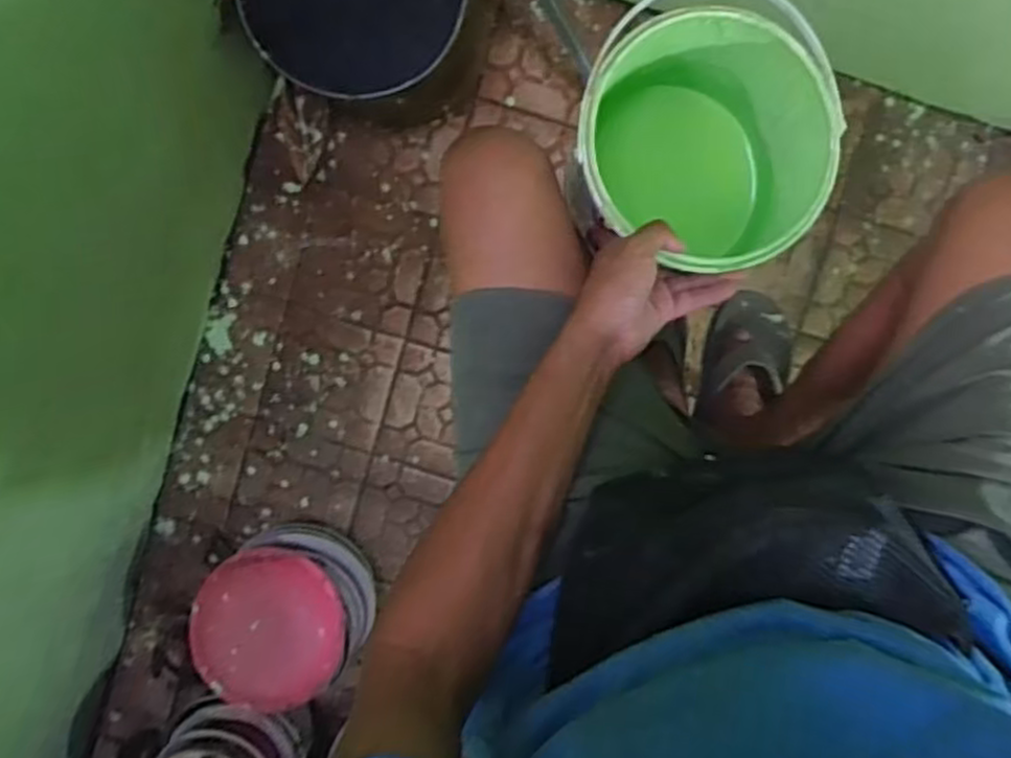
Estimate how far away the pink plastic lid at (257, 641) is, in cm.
117.9
